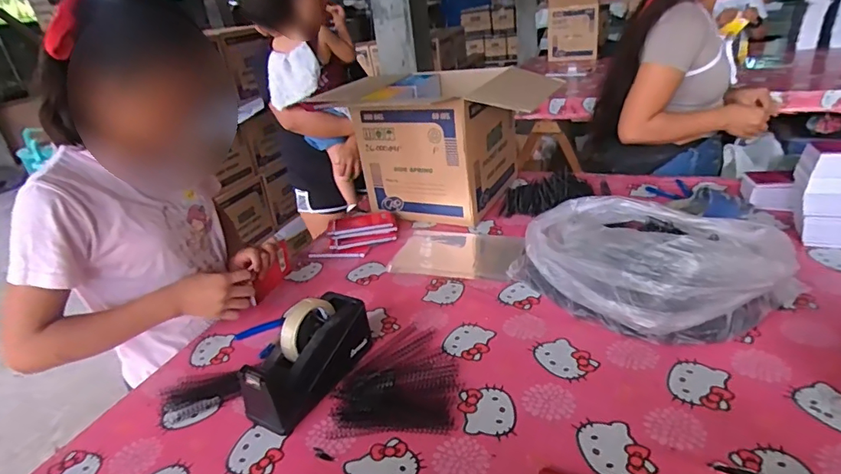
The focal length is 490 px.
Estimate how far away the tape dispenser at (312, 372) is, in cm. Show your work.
Opposite edges: (360, 299), (248, 417)
Actual span ≈ 23.5 cm
Span in pixels = √((360 - 248)² + (417 - 299)²) = 163 px
Distance from the camera = focal length × actual span / span in pixels = 490 × 23.5 / 163 = 70.6 cm
